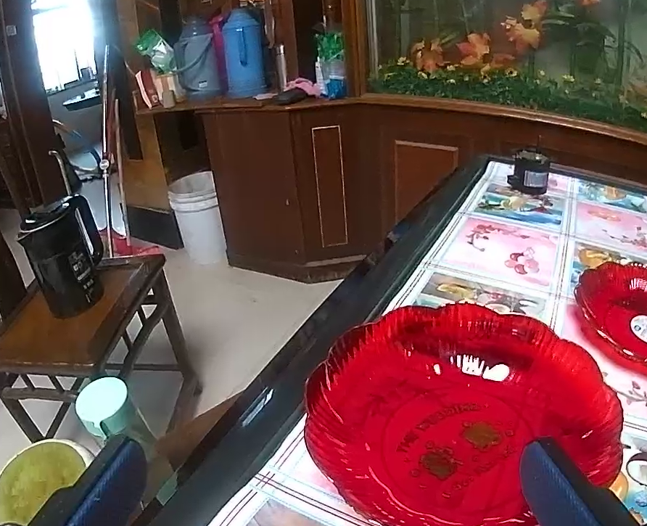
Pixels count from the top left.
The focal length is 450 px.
closest between pixel (362, 56) and pixel (0, 67) = pixel (362, 56)
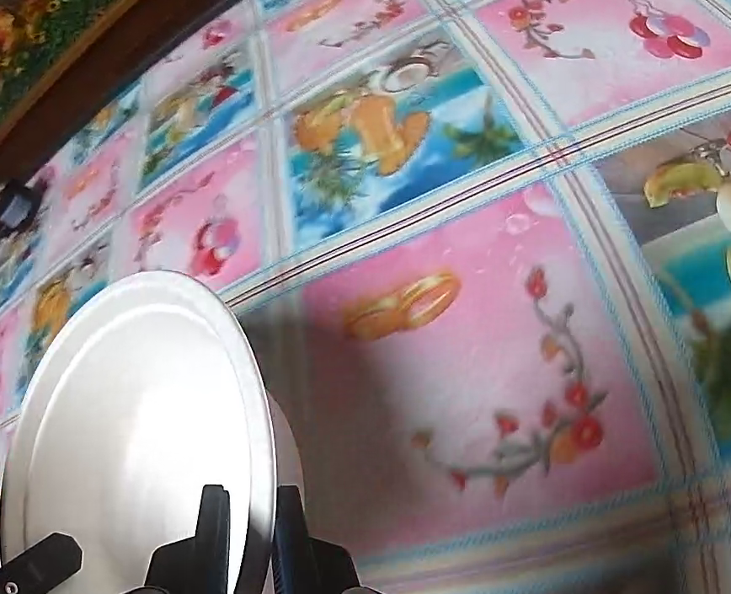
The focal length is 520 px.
closest between pixel (195, 400) and pixel (456, 159) = pixel (195, 400)
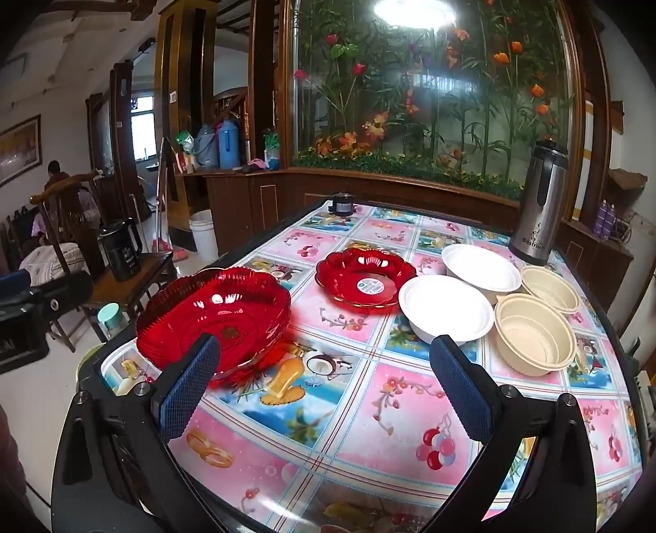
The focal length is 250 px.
closest between pixel (372, 436) and pixel (294, 157) = pixel (372, 436)
